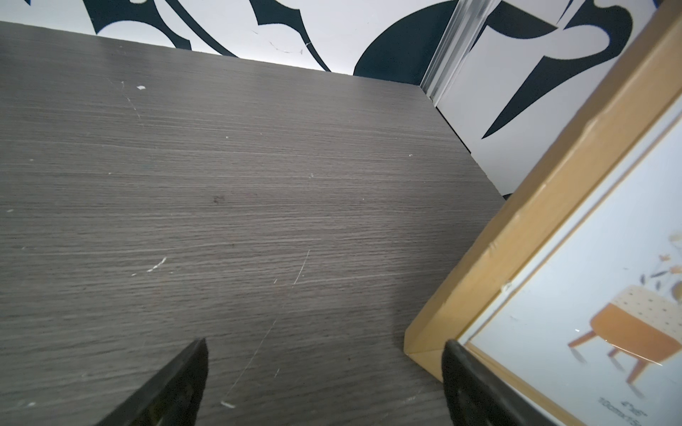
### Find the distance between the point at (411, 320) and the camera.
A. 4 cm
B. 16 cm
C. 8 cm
B.

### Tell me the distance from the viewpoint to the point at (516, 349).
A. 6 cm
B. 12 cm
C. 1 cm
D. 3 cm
B.

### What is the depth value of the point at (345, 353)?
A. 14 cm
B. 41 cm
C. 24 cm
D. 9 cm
A.

